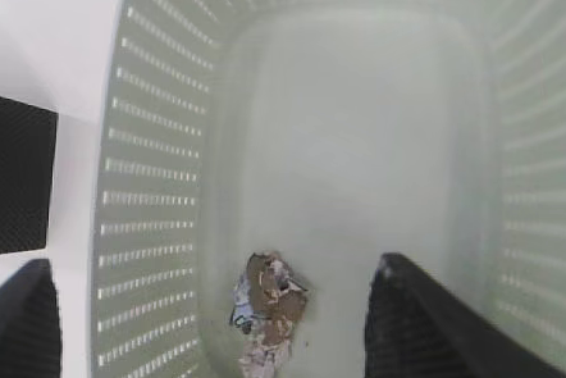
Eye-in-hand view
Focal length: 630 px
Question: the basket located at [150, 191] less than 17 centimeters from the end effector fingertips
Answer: Yes.

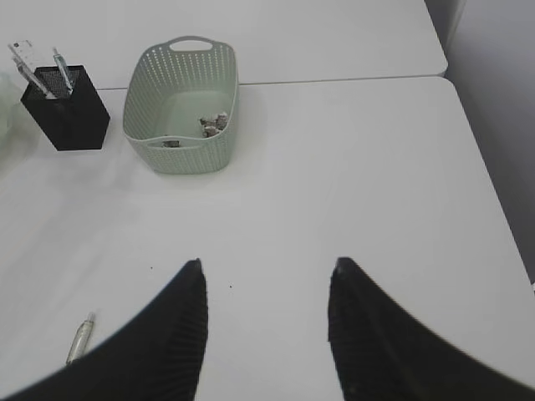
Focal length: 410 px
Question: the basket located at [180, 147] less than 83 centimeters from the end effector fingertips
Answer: Yes.

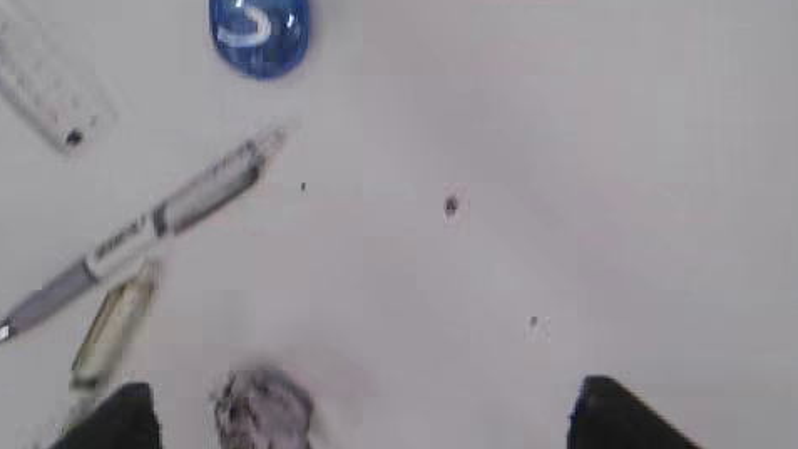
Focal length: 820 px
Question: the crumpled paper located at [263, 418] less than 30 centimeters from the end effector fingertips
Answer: Yes.

